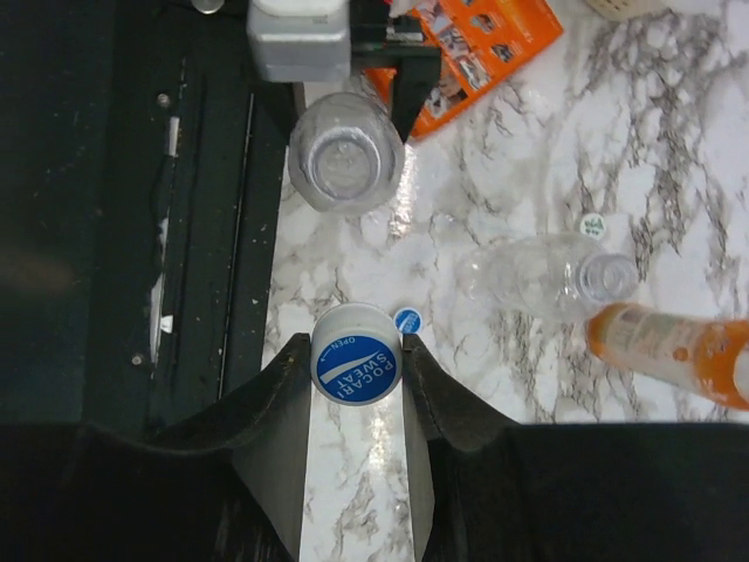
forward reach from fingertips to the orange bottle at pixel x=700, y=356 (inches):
3.4
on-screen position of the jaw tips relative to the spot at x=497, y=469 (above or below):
above
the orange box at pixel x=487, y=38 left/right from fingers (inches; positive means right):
+4.4
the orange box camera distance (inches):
16.8
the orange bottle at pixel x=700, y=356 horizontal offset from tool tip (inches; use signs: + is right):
+9.4
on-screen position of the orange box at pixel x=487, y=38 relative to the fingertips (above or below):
above
